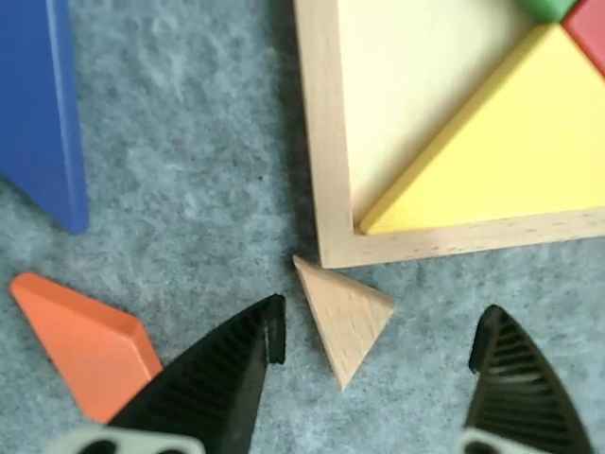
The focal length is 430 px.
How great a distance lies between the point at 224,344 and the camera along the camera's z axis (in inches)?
3.86

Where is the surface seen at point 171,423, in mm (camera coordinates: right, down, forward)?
(-26, 36, 78)

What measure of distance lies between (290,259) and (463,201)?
0.170 ft

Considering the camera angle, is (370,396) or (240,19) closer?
(240,19)

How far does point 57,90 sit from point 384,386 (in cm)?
13.0

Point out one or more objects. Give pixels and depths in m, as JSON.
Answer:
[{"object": "grey carpet", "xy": [189, 189], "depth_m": 0.116}, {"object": "small unpainted wooden triangle", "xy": [345, 317], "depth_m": 0.127}, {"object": "square wooden tray", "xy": [317, 123], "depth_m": 0.105}, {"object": "orange parallelogram", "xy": [85, 331], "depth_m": 0.117}, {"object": "dark blue triangle", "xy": [38, 104], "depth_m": 0.097}, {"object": "large yellow triangle", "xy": [492, 142], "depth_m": 0.111}]

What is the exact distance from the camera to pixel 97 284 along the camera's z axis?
0.123 meters

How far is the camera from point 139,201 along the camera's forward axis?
0.381ft

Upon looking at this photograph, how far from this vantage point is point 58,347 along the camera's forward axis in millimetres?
118

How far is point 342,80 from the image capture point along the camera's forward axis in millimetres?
103

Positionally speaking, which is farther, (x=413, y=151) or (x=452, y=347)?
(x=452, y=347)

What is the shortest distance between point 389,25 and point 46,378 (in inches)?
5.64

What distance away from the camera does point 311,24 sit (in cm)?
9.8

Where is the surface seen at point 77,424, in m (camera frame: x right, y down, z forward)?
(-0.077, 0.065, 0.140)

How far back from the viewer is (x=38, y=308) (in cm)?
11.4

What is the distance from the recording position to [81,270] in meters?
0.121

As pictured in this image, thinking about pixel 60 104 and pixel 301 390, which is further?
pixel 301 390

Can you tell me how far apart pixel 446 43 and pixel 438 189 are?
0.121 ft
